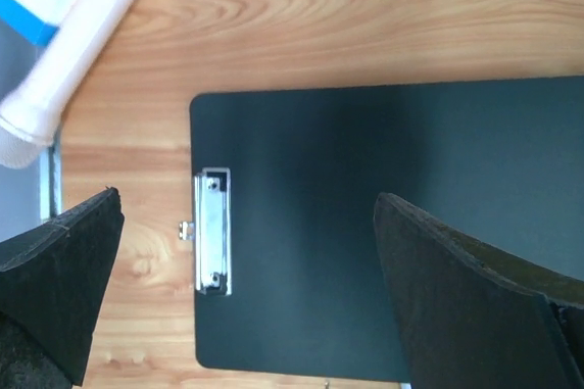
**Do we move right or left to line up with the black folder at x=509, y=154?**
Right.

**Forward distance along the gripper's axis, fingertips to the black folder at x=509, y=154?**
Looks like 10.7cm.

